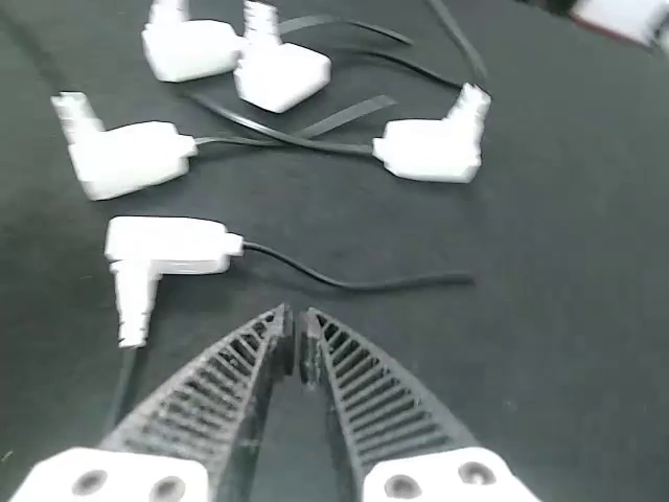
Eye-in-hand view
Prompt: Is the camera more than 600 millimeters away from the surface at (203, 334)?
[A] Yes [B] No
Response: [B] No

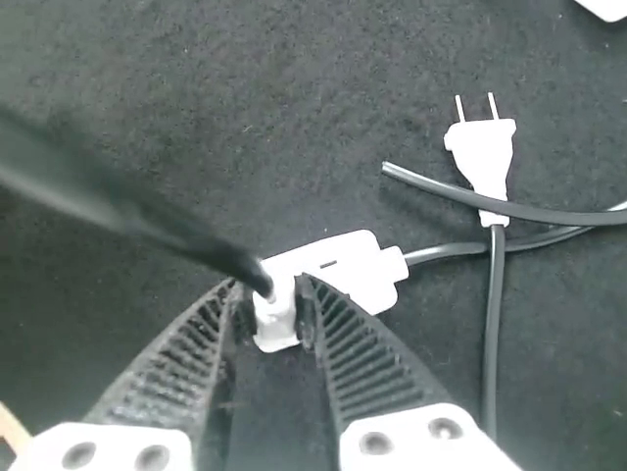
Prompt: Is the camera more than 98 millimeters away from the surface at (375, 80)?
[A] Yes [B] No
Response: [A] Yes

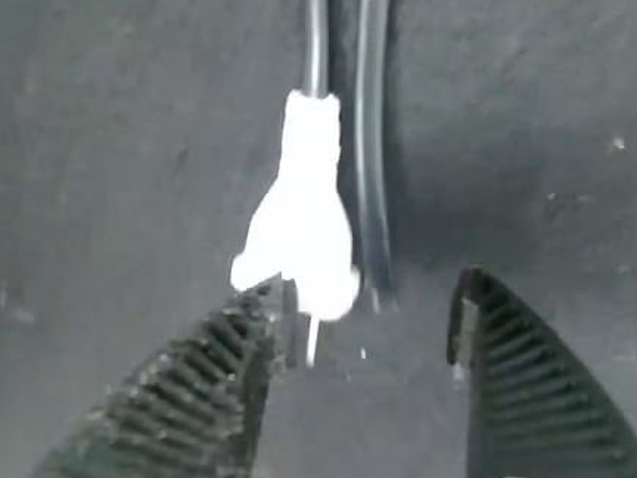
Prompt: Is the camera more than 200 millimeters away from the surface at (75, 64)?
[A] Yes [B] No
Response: [B] No

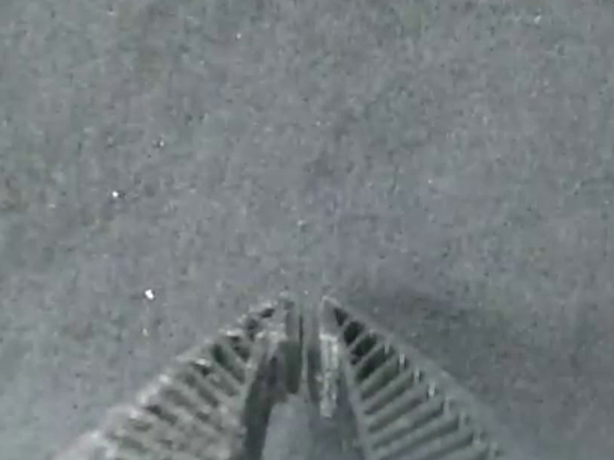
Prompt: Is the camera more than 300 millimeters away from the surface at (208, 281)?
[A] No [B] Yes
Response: [A] No

